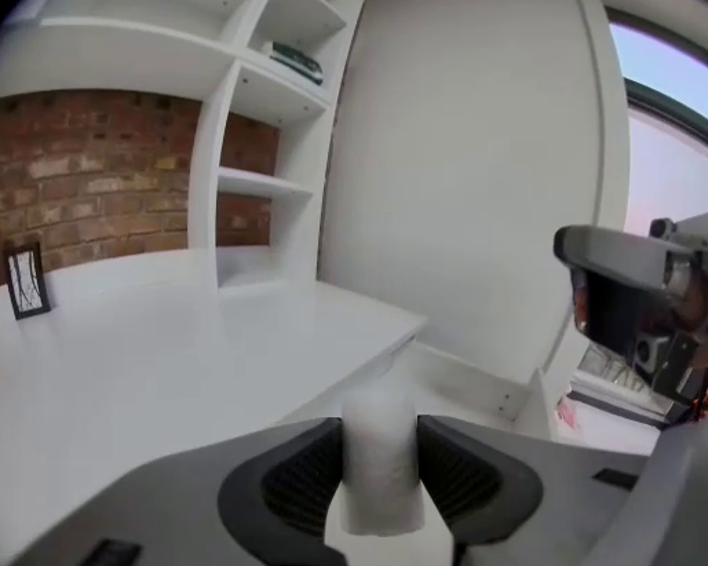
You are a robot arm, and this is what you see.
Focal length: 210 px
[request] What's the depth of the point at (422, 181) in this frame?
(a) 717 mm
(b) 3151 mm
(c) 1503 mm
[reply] (a) 717 mm
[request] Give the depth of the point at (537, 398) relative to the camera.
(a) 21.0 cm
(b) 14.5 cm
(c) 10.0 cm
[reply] (a) 21.0 cm
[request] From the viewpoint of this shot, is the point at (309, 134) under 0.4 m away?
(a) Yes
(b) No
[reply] (b) No
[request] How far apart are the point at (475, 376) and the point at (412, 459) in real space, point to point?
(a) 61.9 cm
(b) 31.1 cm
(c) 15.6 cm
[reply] (b) 31.1 cm
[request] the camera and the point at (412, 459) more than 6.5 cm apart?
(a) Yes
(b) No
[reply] (a) Yes
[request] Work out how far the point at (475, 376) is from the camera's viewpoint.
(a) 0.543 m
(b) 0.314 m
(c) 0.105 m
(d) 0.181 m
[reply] (b) 0.314 m
